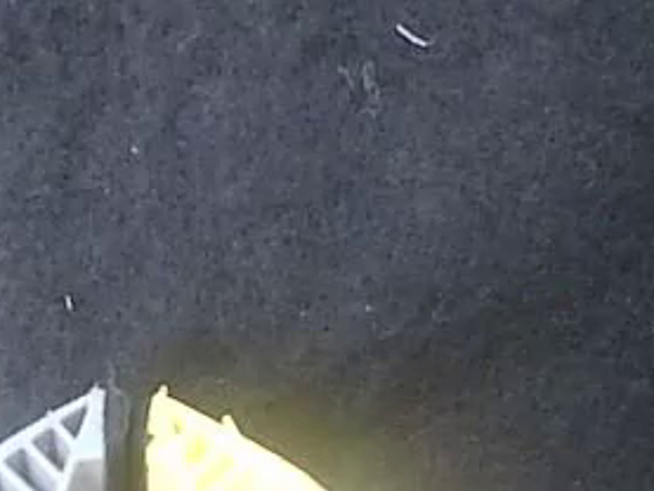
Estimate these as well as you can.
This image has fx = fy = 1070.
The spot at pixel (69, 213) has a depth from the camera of 13 cm.
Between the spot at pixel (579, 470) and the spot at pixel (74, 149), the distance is 7 cm.
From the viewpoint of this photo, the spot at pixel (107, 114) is 13 cm away.
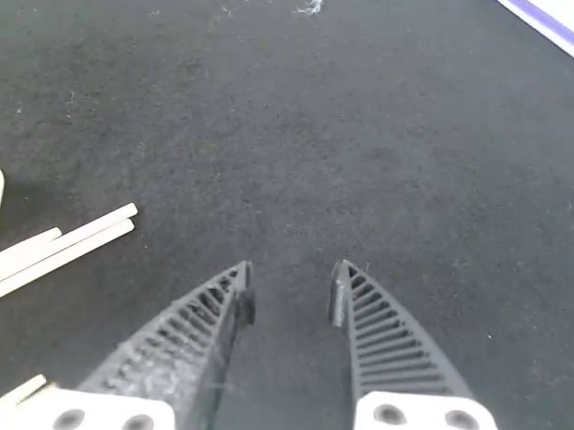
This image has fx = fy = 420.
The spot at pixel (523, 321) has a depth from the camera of 18 cm.
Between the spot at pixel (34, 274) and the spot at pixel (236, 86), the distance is 14 cm.
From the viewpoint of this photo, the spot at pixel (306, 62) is 25 cm away.
